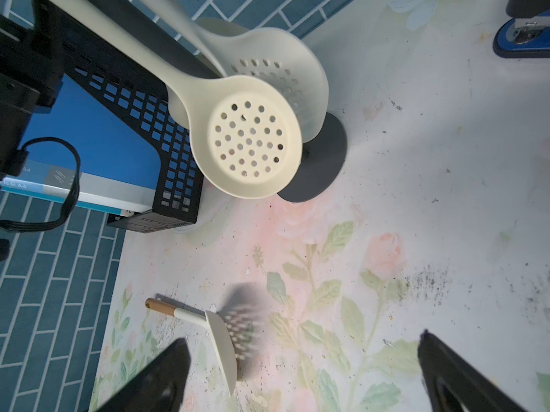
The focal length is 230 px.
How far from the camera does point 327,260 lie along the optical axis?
296 millimetres

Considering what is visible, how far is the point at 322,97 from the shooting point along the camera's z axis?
23.7 centimetres

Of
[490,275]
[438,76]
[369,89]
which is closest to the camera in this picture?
[490,275]

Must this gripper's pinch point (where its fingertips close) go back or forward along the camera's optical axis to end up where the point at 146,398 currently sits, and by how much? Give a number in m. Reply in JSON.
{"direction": "back", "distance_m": 0.020}

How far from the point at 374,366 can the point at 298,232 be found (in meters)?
0.18

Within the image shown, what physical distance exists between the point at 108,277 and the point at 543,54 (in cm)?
103.4

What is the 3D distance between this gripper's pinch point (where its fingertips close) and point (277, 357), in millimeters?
254

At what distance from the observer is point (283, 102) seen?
0.20 meters

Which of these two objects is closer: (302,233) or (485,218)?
(485,218)

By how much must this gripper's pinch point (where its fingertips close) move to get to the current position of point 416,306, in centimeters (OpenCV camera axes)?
(13.3, 4.1, 12.5)

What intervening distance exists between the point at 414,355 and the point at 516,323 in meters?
0.09

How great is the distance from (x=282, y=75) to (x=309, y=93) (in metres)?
0.03

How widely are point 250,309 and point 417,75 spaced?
0.38 m

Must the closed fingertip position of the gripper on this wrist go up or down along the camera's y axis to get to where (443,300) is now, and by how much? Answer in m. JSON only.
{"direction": "down", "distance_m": 0.031}

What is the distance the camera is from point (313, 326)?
284 mm

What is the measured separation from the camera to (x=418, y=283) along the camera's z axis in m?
0.22

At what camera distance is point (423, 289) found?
21.7cm

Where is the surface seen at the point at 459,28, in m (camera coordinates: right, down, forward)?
(0.223, -0.199, 0.263)

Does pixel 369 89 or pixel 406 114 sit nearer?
pixel 406 114

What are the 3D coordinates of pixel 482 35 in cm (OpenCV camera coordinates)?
(23.5, -18.0, 24.4)

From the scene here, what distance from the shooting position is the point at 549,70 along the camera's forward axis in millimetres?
197

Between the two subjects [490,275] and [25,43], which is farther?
[490,275]

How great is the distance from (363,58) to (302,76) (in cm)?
18.3

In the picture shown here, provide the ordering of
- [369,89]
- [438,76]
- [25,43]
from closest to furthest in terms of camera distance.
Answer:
[25,43] < [438,76] < [369,89]

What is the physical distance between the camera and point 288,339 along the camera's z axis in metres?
0.30

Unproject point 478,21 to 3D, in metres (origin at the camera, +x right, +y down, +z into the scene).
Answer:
(0.236, -0.200, 0.251)

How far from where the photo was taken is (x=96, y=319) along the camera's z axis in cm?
73.8
